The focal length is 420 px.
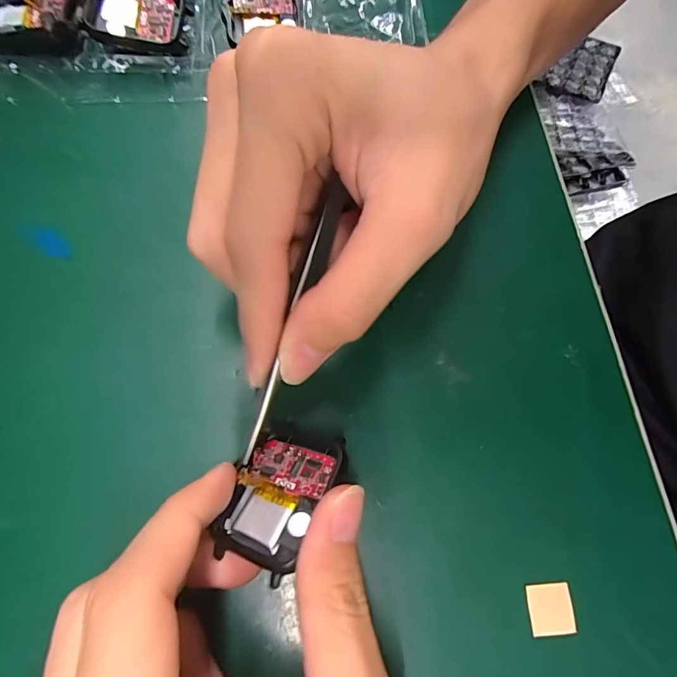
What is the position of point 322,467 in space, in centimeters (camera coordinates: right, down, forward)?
(-0.5, 4.3, 14.1)

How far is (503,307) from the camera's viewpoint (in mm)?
179

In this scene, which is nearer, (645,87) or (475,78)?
(475,78)

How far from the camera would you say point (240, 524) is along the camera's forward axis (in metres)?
0.136

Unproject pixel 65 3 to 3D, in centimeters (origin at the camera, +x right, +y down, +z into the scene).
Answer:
(-13.4, -16.4, 20.5)

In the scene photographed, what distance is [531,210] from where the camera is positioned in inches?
6.92

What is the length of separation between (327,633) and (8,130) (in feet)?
0.863

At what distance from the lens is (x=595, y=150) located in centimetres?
103.4

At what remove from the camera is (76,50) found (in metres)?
0.203

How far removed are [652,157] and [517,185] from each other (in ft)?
4.579

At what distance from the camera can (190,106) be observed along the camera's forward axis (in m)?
0.210

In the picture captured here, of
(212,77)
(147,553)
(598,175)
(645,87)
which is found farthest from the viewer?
(645,87)

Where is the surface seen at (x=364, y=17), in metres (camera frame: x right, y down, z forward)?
(0.014, -0.176, 0.231)

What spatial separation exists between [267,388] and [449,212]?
8.2 cm

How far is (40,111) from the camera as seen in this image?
206mm

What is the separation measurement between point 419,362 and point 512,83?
0.112m

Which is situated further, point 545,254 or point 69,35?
point 69,35

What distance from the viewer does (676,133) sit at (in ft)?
3.936

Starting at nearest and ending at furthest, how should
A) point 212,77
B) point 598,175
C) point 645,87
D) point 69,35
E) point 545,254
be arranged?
1. point 212,77
2. point 545,254
3. point 69,35
4. point 598,175
5. point 645,87

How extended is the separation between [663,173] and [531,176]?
4.570 feet

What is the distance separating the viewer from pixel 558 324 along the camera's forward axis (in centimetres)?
17.9

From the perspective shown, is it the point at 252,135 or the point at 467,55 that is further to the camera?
the point at 467,55

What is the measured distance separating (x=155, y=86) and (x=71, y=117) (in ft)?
0.150
